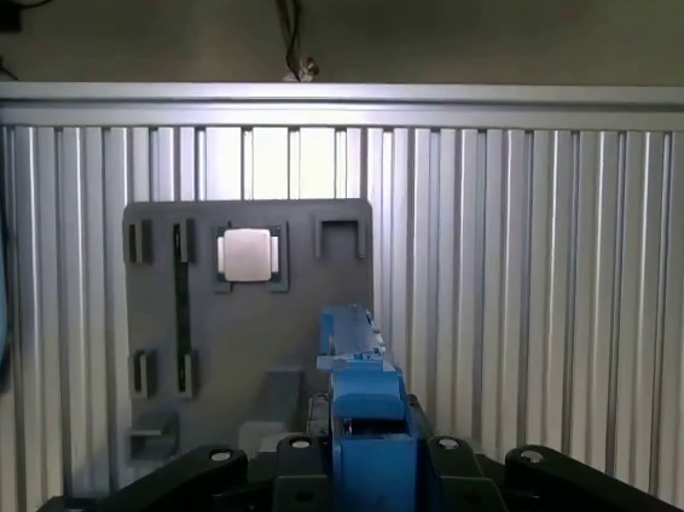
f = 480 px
Camera-to-pixel column 224, row 354 range?
[A] 400 mm
[B] 202 mm
-> [A]
Camera-to-pixel column 256, row 374 range?
[A] 204 mm
[B] 793 mm
[C] 402 mm
[D] 103 mm
-> [C]
Camera-to-pixel column 569, row 448 range?
[A] 678 mm
[B] 417 mm
[C] 1104 mm
-> [B]
Camera-to-pixel column 74, row 116 range?
[A] 389 mm
[B] 801 mm
-> [A]
Camera-to-pixel column 123, row 120 range?
[A] 1334 mm
[B] 391 mm
[C] 723 mm
-> [B]
Camera-to-pixel column 53, row 443 range?
[A] 185 mm
[B] 396 mm
-> [B]
Estimate the camera's range to pixel column 378, row 97.
[A] 206 mm
[B] 401 mm
[C] 106 mm
-> [B]
Let me check the distance from pixel column 53, row 443 to pixel column 378, row 97.
[A] 197 mm
[B] 407 mm
[C] 842 mm
-> [B]
